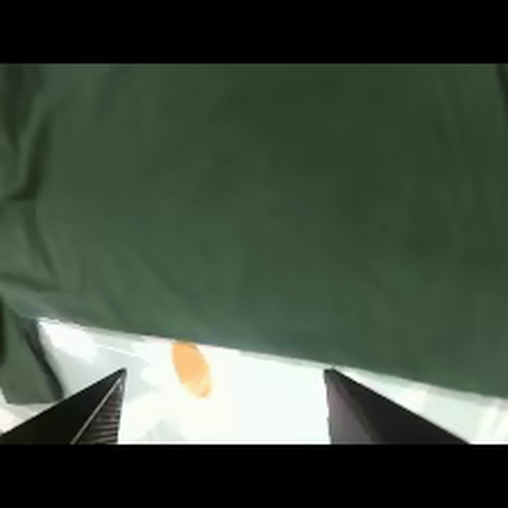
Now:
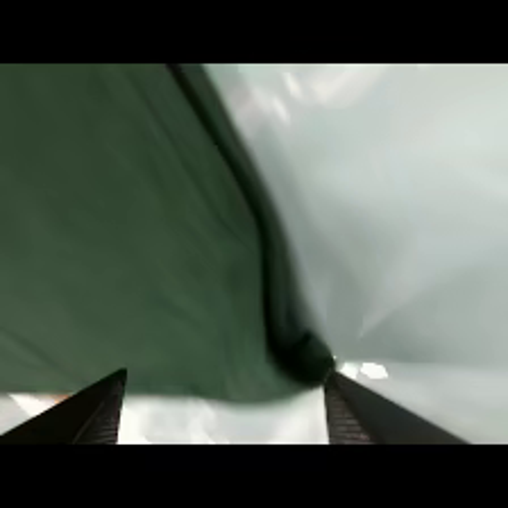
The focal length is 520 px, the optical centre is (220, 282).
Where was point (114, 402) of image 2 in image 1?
on the gripper
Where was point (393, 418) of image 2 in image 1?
on the gripper
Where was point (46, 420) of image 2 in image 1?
on the gripper
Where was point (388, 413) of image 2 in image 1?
on the gripper
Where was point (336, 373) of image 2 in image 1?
on the gripper
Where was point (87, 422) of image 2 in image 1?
on the gripper
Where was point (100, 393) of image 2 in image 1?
on the gripper
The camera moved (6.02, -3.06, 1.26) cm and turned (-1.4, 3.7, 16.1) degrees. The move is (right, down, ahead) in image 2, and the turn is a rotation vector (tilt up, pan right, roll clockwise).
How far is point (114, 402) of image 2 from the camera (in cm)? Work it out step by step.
In image 1: it moves with the camera, so can't triangulate
Depth ≈ 17.6 cm
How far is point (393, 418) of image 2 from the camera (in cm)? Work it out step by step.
In image 1: it moves with the camera, so can't triangulate
Depth ≈ 14.8 cm
